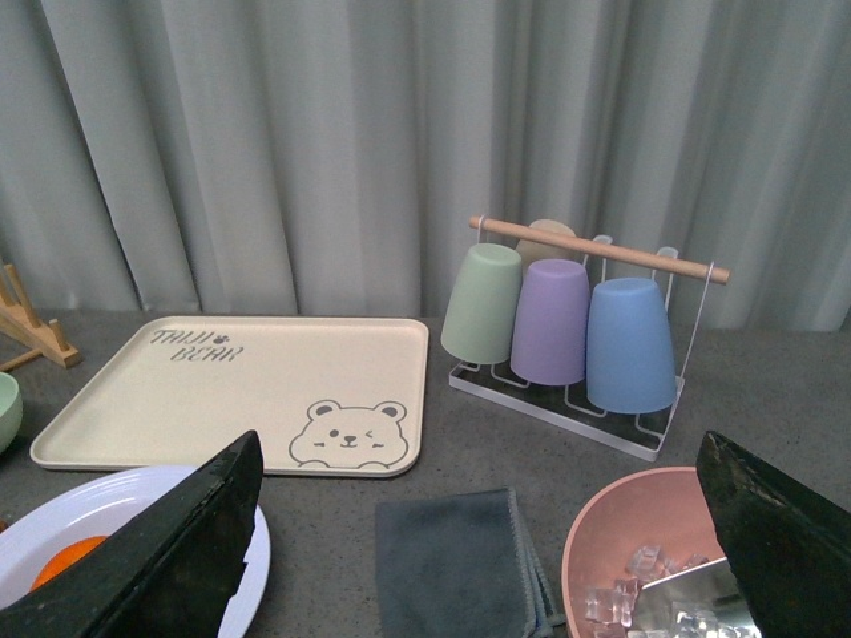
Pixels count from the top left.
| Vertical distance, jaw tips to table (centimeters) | 30 |
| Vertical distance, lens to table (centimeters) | 37 |
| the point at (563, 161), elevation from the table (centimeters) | 21 |
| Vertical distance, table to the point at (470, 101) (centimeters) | 28 |
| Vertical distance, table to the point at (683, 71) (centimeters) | 31 |
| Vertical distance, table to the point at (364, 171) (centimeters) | 21 |
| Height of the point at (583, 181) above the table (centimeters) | 19 |
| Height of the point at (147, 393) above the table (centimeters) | 0 |
